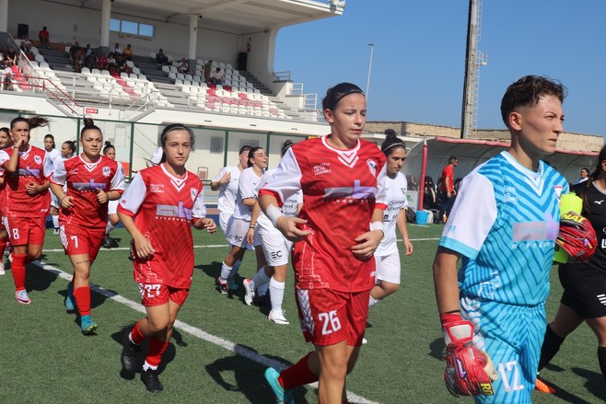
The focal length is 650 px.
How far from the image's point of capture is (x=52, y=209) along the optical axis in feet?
35.1

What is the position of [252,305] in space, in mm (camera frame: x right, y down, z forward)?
(-636, 1317, 8203)

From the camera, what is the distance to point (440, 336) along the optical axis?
7210mm

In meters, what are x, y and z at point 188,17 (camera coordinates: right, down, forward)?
(-7.07, -11.35, 39.78)

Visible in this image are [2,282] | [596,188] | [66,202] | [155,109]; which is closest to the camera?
[596,188]

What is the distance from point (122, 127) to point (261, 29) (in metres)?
23.7

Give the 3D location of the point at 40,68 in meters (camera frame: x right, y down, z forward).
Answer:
(-12.36, -6.28, 30.20)

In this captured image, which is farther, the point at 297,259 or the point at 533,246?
the point at 297,259

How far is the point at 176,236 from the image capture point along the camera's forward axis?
17.2 ft

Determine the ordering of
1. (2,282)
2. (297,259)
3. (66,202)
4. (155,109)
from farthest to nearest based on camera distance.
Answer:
(155,109), (2,282), (66,202), (297,259)

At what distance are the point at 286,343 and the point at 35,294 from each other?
3.51 metres

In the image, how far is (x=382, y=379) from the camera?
552cm

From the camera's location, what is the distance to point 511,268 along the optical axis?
2837 mm

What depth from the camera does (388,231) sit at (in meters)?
6.74

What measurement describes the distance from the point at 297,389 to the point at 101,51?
32.8m

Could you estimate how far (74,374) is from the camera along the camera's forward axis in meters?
5.26

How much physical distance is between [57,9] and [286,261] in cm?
3326

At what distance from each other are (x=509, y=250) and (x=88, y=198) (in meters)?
5.05

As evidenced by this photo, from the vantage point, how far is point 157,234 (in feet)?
17.0

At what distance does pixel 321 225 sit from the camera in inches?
152

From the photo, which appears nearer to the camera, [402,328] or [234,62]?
[402,328]

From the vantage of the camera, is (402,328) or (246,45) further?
(246,45)

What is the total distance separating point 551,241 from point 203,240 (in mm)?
11523
